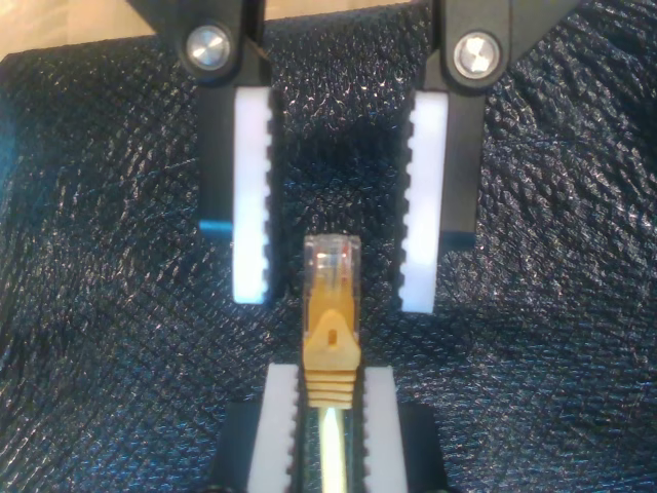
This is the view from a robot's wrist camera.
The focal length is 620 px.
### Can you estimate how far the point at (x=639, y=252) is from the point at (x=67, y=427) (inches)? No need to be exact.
I get 15 inches.

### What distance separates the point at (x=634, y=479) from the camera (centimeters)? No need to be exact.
It's 36 centimeters away.

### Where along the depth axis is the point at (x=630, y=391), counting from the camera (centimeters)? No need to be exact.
37 centimeters, roughly.

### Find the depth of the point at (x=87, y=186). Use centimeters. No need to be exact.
Approximately 43 centimeters.

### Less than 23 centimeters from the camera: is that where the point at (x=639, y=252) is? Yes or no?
no

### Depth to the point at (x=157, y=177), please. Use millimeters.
The depth is 426 millimeters.

